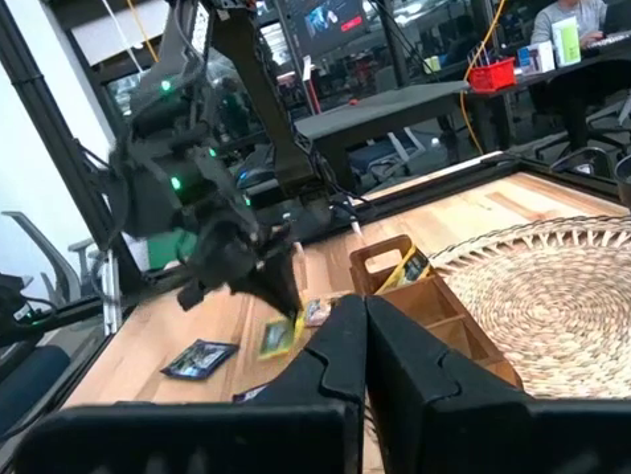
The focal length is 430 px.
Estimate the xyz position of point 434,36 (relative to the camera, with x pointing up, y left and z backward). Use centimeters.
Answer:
(166.9, -99.4, -353.1)

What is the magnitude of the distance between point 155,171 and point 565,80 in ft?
8.879

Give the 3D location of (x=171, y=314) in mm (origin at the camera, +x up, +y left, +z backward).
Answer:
(-121, 225, -675)

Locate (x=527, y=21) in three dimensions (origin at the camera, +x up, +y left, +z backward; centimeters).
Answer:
(131.0, -129.0, -255.5)

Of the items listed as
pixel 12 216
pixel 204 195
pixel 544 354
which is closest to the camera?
pixel 544 354

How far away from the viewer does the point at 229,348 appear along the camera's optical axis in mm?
506

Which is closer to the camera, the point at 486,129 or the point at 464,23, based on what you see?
the point at 486,129

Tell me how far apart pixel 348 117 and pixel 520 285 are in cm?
88.2

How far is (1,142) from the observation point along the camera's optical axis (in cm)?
255.1

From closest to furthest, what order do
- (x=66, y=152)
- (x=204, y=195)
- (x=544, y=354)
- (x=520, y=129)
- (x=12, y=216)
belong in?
(x=544, y=354) → (x=204, y=195) → (x=66, y=152) → (x=12, y=216) → (x=520, y=129)

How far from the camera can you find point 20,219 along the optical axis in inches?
95.79

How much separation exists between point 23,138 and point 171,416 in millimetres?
3216

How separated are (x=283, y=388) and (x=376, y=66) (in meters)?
3.412

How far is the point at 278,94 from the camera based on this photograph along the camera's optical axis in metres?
0.654

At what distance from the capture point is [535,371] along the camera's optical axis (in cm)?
31.2

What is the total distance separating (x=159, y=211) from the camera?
0.348m

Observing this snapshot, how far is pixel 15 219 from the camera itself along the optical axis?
2.447m

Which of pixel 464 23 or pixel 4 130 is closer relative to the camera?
pixel 4 130

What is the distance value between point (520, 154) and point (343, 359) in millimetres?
839

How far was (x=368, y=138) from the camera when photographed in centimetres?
106.8

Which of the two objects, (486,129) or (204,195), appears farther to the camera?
(486,129)

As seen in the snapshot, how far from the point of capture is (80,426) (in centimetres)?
3.5
